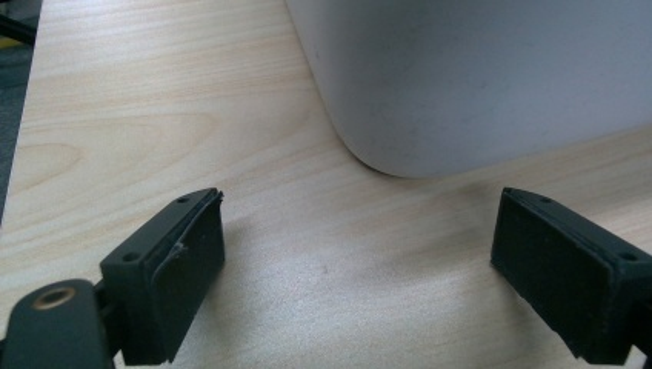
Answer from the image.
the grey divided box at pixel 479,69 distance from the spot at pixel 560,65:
1.0 in
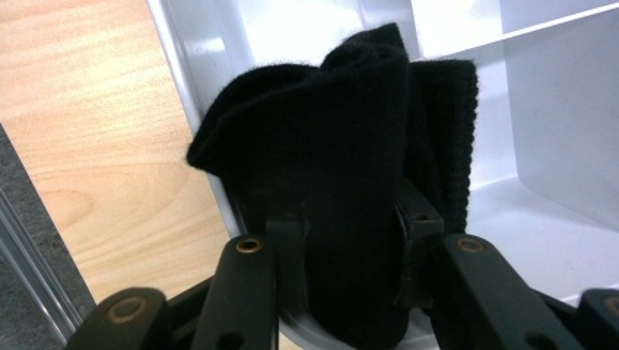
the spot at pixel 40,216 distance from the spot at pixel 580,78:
42.8 in
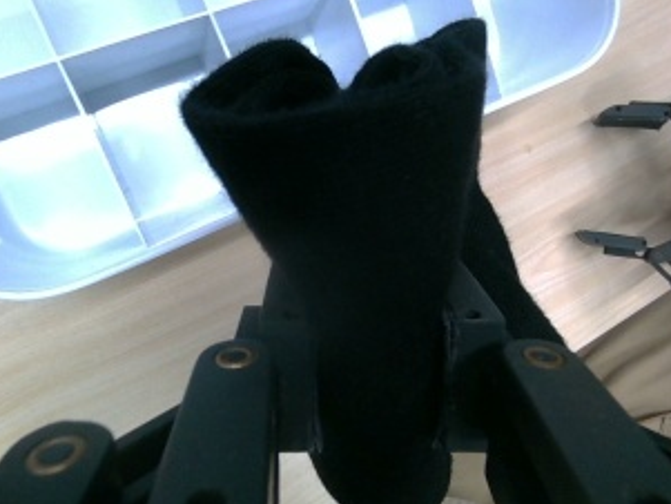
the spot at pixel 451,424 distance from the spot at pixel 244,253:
7.7 in
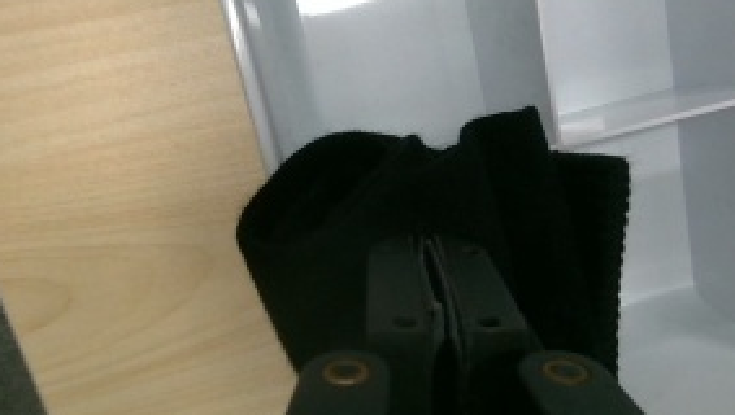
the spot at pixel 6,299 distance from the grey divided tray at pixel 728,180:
8.9 in
